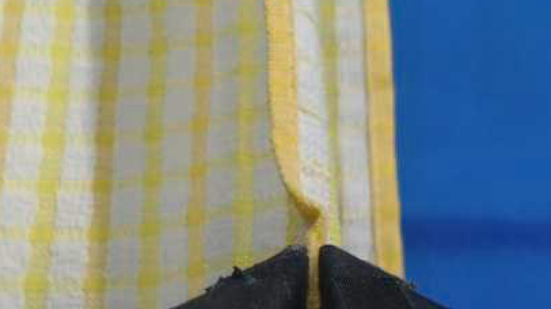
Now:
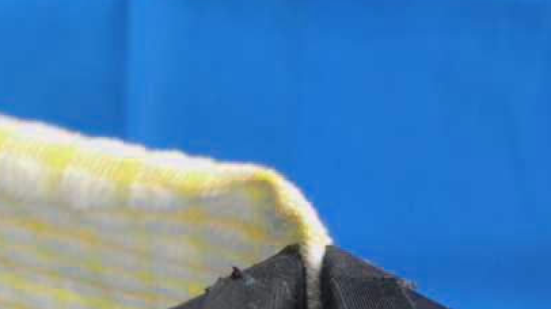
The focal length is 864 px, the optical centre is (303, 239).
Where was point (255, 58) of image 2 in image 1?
out of view
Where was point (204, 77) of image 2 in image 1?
out of view
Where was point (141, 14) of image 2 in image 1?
out of view
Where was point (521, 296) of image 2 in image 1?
out of view
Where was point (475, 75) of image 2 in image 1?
out of view
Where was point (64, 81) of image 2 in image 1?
out of view
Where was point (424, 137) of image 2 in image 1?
out of view
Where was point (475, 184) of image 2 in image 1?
out of view
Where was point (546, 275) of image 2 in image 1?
out of view
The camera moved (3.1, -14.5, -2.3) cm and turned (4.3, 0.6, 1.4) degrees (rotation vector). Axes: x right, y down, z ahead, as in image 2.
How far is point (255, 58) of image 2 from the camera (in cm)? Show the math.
Same point in image 1: out of view, so can't triangulate
Estimated depth ≈ 34.9 cm
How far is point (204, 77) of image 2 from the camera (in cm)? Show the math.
Same point in image 1: out of view, so can't triangulate
Estimated depth ≈ 34.1 cm
